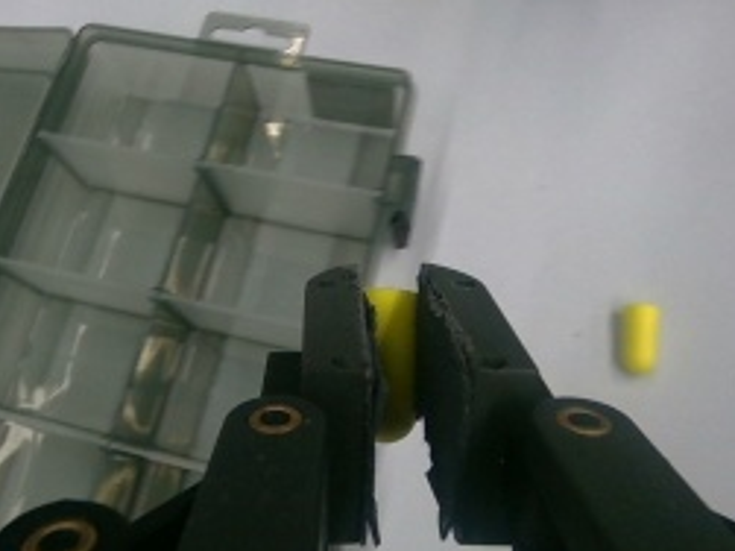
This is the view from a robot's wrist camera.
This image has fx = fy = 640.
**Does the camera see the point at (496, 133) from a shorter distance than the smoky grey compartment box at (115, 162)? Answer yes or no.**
no

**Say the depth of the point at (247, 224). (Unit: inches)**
about 10.0 inches

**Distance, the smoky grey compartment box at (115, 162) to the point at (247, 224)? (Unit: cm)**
about 5.5 centimeters

